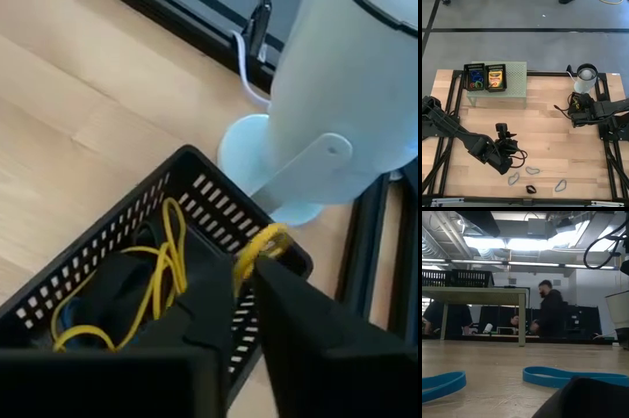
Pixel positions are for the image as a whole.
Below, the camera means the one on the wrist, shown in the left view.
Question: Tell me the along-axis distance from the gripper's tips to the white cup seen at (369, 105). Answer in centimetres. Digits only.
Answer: 8.7

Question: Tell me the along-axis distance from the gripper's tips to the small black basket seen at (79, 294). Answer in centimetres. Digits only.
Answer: 8.8

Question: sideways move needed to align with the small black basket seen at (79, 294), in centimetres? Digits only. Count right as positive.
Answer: -8.6

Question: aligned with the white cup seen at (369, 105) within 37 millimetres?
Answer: no

